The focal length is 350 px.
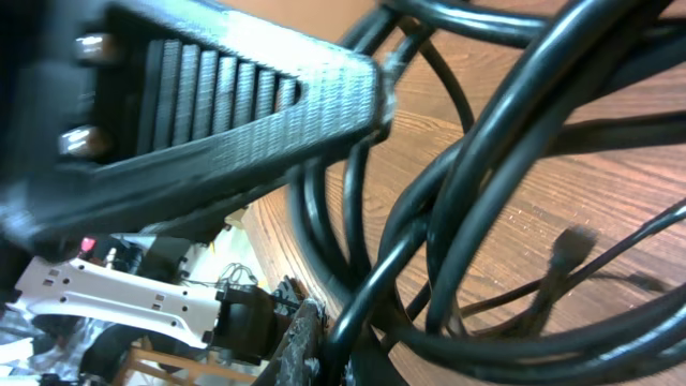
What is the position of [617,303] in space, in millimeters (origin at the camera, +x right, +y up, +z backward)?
(223, -90, -276)

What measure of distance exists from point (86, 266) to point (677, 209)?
0.551 m

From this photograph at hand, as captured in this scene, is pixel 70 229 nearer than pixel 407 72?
Yes

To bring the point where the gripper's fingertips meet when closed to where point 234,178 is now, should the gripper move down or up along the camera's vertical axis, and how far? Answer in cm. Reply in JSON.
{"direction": "up", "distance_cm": 3.8}

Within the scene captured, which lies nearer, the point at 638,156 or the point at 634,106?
the point at 638,156

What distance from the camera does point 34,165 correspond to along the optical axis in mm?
71

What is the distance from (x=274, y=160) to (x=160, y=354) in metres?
2.058

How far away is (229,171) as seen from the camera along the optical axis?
7.0 centimetres

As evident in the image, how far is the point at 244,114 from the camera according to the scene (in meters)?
0.073

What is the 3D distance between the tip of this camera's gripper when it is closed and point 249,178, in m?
0.047

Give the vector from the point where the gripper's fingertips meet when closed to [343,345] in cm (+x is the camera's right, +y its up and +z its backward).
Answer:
(0.1, 0.4, 2.5)

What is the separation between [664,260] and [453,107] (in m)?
0.330

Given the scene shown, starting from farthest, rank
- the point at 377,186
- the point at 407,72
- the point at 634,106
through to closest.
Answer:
the point at 407,72 > the point at 377,186 > the point at 634,106

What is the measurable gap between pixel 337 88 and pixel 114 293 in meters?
0.401

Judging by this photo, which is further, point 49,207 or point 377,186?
point 377,186

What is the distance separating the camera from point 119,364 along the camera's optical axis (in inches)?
62.26

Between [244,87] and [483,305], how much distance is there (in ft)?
1.167

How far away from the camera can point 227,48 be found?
2.90 inches

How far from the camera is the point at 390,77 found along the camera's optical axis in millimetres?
68

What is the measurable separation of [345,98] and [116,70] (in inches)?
2.05

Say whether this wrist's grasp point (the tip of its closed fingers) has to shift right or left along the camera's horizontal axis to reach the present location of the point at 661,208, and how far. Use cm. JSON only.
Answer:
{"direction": "right", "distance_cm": 26.6}

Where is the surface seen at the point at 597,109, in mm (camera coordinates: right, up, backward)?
(273, 86, -366)

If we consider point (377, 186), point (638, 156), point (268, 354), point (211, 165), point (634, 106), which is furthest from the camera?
point (377, 186)

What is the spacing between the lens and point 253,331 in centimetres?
41.2

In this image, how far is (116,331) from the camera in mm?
1598

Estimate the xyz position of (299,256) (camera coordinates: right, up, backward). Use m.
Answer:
(-0.077, -0.124, -0.660)

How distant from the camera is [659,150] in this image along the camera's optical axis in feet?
1.000
